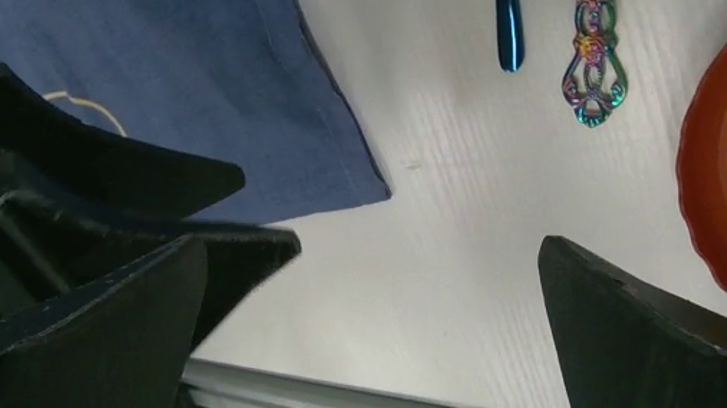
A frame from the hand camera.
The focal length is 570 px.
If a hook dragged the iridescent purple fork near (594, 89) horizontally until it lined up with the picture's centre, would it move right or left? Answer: left
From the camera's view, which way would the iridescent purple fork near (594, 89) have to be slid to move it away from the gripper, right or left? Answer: right
